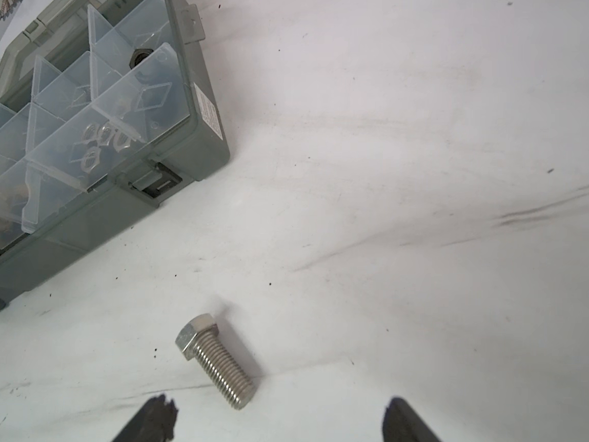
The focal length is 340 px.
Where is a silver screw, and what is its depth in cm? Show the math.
Pixel: (216, 369)
Edge pixels: (189, 322), (243, 407)
Span in pixels = √((243 - 189)² + (407 - 322)²) = 101 px
Real span ≈ 5.1 cm
Depth = focal length × real span / span in pixels = 340 × 5.1 / 101 = 17.2 cm
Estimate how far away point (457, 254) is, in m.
0.164
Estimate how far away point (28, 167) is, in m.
0.266
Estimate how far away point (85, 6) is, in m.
0.451
